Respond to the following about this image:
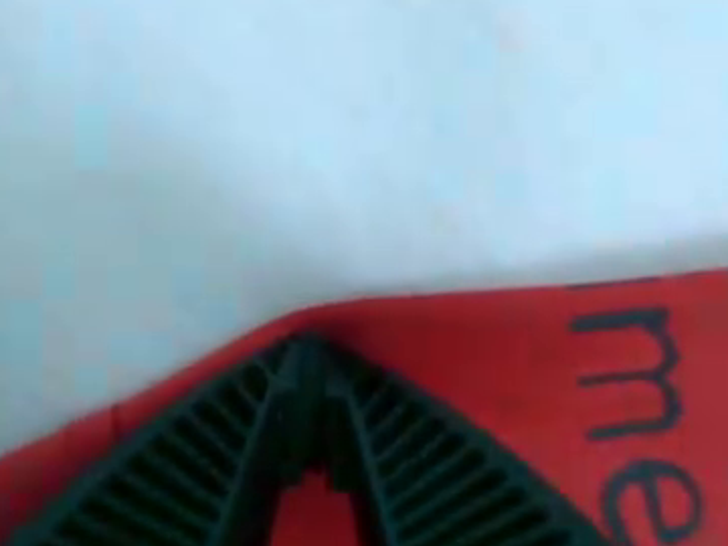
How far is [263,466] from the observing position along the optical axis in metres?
0.112

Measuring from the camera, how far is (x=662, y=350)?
128mm

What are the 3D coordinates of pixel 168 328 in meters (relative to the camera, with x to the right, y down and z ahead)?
(-0.027, 0.008, 0.128)

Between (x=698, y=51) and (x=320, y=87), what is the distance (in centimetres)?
4.8

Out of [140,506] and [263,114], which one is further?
[263,114]

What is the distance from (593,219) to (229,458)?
0.185 ft

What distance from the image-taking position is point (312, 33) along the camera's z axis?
0.379 feet

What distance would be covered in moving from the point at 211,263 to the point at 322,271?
0.015 meters

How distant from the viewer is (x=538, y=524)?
94mm

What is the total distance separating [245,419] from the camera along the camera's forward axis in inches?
4.48

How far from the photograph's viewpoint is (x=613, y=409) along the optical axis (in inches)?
5.09

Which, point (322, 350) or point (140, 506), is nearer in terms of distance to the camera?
point (140, 506)

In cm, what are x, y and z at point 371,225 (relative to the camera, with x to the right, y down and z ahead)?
(0.1, -0.6, 12.3)

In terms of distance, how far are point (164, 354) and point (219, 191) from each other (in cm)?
2.5

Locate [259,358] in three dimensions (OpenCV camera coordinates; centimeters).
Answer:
(-1.4, 1.1, 12.2)

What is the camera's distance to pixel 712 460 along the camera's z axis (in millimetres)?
130

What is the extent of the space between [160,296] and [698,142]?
0.245ft

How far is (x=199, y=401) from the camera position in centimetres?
11.3

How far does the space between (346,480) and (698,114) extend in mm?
65

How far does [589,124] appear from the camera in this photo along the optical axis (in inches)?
4.64

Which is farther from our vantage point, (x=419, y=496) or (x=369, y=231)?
(x=369, y=231)
